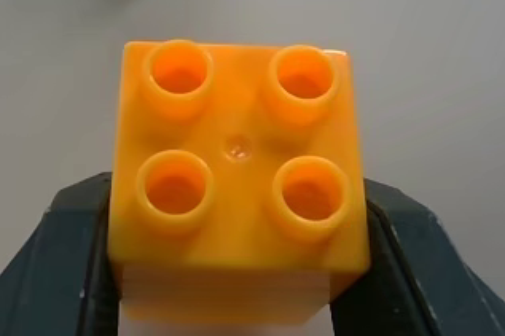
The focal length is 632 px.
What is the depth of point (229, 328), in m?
0.095
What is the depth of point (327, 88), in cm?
8.4
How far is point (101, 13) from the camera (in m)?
0.158
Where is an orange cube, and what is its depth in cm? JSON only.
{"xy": [239, 185], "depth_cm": 8.0}
